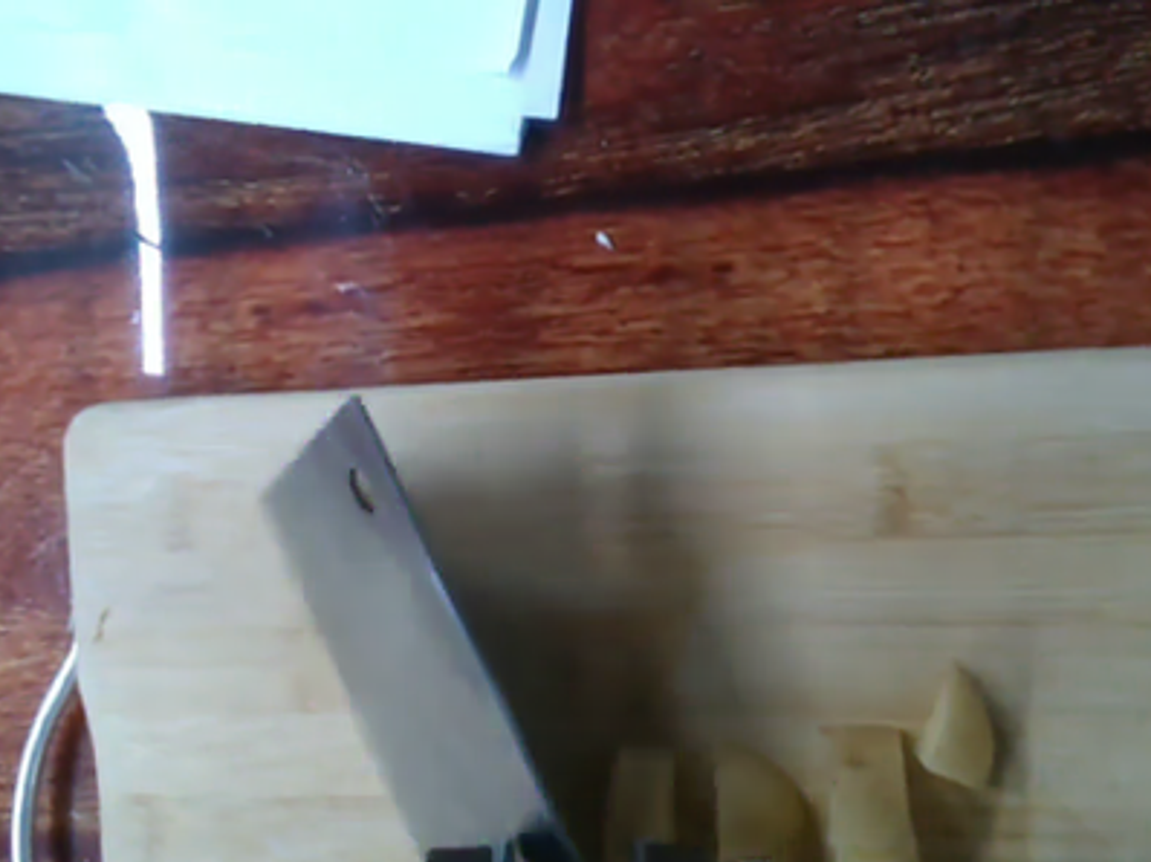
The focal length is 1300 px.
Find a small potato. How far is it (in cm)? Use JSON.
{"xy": [958, 733], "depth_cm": 28.1}
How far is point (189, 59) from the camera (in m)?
0.34
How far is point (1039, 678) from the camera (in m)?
0.28
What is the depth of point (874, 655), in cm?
29.0
